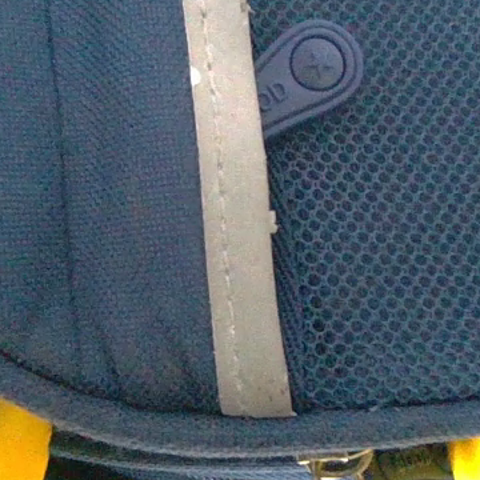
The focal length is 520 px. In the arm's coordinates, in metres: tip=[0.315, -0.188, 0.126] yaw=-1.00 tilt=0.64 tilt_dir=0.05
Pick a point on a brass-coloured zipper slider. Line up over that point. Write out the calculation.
Brass-coloured zipper slider: at (336, 476)
Where the gripper would land: (236, 408)
Offset right in the image ≈ 0.011 m
Offset up in the image ≈ -0.007 m
Image right, in the arm's axes = (cos(yaw), sin(yaw)) = (cos(-1.00), sin(-1.00)) = (0.540, -0.841)
Image up, in the arm's axes = (-sin(yaw), cos(yaw)) = (0.841, 0.540)
Move = offset right × image right + offset up × image up = 0.011 × (0.540, -0.841) + (-0.007) × (0.841, 0.540) = (0.000, -0.013) m
Target = tip + move = (0.315, -0.188) + (0.000, -0.013) = (0.315, -0.201) m
Distance to move = √(0.000² + (-0.013)²) = 0.013 m
Lined up already (within 0.02 m)? 0.013 < 0.02, so yes
